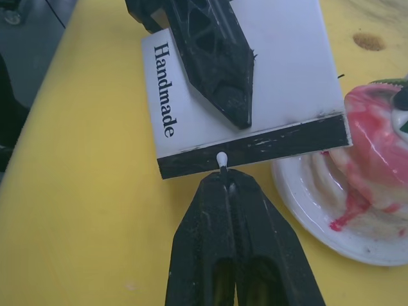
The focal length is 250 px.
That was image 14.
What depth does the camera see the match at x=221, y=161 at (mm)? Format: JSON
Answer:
{"answer_mm": 102}
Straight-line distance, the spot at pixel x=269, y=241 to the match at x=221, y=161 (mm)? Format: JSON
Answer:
{"answer_mm": 45}
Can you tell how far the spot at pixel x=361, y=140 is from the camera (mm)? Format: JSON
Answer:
{"answer_mm": 122}
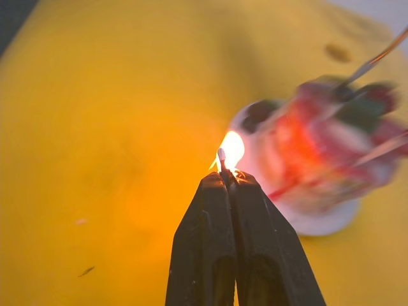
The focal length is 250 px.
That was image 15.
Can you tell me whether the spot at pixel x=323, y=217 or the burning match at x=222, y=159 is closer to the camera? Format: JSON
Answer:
{"answer": "burning match at x=222, y=159"}
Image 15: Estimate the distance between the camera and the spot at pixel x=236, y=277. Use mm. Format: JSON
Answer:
{"answer_mm": 63}
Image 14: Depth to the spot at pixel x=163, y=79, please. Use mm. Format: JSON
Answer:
{"answer_mm": 117}
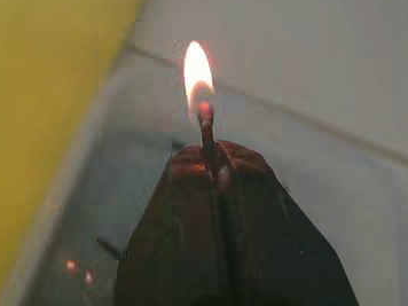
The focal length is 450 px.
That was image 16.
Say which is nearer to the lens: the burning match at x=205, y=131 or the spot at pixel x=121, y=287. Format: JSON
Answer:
{"answer": "spot at pixel x=121, y=287"}
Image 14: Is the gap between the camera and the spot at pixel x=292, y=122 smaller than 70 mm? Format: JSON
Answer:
{"answer": false}
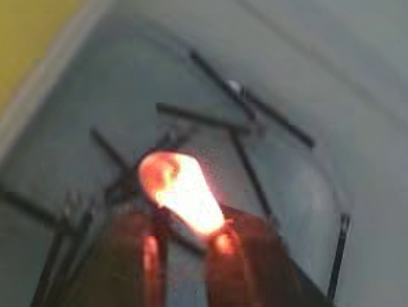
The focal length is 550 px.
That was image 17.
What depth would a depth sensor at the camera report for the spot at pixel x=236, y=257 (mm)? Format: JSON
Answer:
{"answer_mm": 81}
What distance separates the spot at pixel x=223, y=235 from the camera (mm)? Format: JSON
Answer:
{"answer_mm": 87}
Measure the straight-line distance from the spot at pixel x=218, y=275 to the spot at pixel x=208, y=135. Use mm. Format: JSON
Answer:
{"answer_mm": 122}
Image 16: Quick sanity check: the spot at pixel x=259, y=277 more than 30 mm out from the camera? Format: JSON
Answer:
{"answer": true}
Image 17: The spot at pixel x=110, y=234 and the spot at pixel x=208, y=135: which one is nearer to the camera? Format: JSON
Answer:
{"answer": "spot at pixel x=110, y=234"}
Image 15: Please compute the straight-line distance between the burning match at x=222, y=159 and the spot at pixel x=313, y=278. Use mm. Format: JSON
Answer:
{"answer_mm": 65}
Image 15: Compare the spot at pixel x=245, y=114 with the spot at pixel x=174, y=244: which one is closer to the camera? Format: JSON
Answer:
{"answer": "spot at pixel x=174, y=244"}
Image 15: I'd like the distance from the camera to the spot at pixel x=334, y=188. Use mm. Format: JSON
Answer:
{"answer_mm": 149}
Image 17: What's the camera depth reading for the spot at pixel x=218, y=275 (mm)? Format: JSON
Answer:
{"answer_mm": 85}
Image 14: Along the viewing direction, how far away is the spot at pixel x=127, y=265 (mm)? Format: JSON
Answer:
{"answer_mm": 131}
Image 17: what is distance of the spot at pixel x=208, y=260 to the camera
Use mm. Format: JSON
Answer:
{"answer_mm": 89}
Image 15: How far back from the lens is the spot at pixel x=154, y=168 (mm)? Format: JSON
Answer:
{"answer_mm": 168}
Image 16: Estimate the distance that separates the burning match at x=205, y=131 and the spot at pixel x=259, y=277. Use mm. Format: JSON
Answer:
{"answer_mm": 42}
